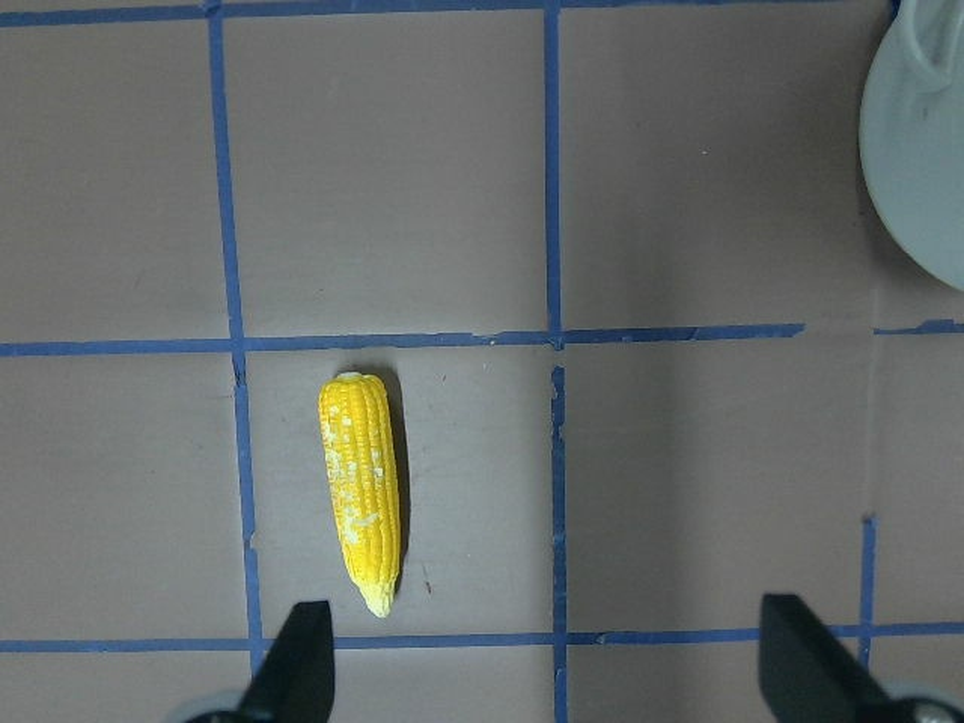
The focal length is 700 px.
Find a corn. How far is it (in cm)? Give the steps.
Location: (353, 399)
Opposite edges: (348, 374), (380, 616)
Size in pixels = √((380 - 348)² + (616 - 374)²) = 244 px
True size ≈ 18.5 cm
Distance from the camera = focal length · true size / size in pixels = 700 · 18.5 / 244 = 53.1 cm
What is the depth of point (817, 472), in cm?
53.5
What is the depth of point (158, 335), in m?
0.53
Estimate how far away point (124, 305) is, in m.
0.52
